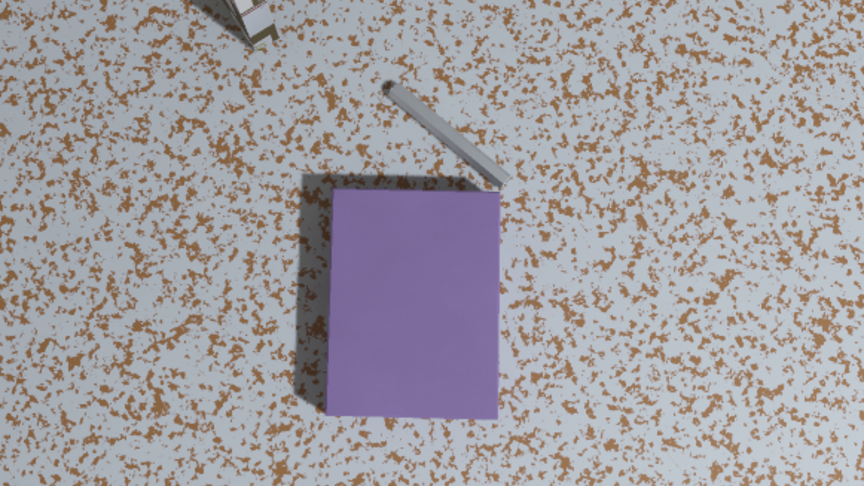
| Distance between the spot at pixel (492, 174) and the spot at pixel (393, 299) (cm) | 7 |
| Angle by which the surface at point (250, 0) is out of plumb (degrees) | 1 |
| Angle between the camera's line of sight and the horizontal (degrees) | 82 |
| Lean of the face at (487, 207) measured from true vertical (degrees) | 90 |
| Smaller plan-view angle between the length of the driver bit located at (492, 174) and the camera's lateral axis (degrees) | 40 |
